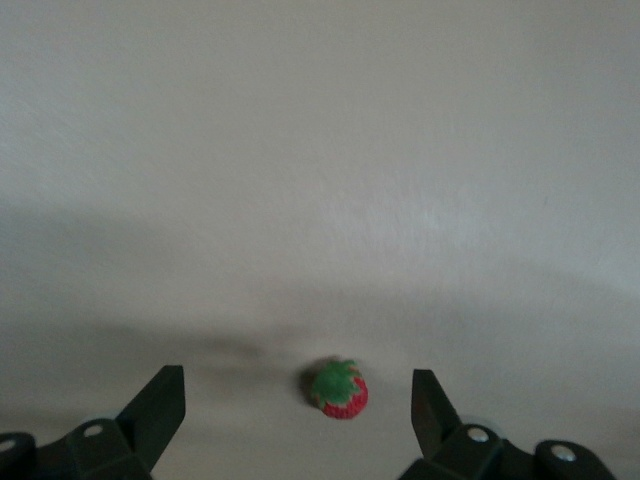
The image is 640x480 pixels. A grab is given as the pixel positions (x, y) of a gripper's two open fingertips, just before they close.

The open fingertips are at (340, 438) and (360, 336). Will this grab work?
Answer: Yes

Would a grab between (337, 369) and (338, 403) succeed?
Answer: No

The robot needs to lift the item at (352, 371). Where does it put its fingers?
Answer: [[300, 412], [372, 359]]

